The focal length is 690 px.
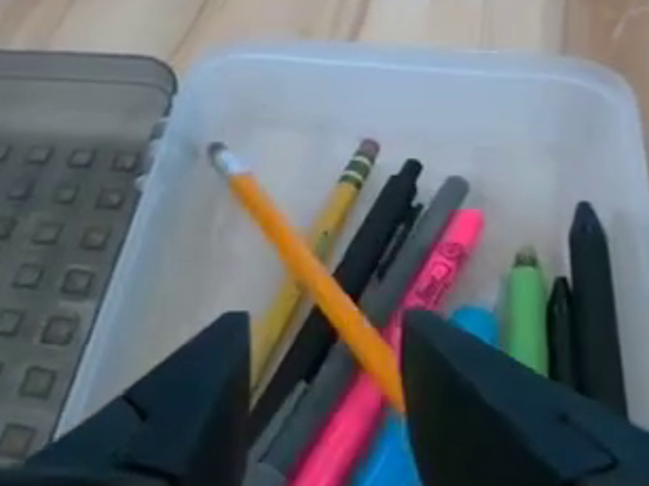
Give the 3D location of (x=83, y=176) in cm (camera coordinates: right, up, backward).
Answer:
(-8.6, 2.4, -23.7)

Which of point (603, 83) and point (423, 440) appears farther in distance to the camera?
point (603, 83)

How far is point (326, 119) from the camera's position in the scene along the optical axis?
9.08 inches

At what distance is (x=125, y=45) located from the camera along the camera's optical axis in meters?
0.28

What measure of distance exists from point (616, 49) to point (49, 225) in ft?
0.71

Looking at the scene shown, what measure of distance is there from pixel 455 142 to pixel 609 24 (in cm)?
9.5

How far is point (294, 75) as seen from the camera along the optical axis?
221 millimetres

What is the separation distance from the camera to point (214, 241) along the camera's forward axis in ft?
0.70

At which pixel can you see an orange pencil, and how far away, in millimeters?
(305, 273), 194 millimeters

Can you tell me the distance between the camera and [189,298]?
0.20 m

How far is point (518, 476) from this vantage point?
0.07 m

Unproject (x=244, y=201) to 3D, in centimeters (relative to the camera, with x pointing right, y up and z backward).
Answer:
(-2.6, 1.3, -21.7)

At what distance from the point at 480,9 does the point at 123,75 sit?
0.485ft

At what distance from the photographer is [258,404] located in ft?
0.57

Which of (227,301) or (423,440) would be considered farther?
(227,301)

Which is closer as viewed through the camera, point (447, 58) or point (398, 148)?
point (447, 58)

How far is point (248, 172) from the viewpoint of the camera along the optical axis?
8.92 inches
